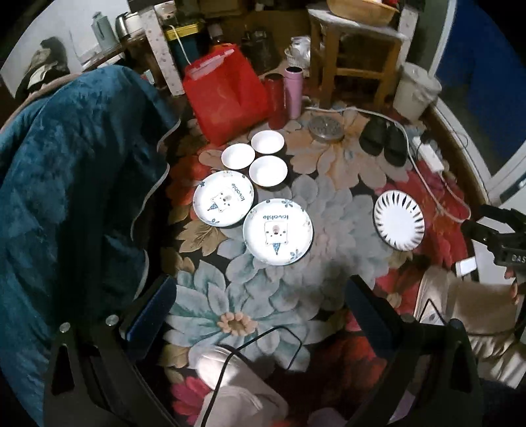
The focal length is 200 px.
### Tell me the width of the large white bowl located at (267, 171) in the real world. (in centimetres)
11.6 centimetres

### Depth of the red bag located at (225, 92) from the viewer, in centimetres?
50.7 centimetres

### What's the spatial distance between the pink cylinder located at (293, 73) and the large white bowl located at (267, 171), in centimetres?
35.4 centimetres

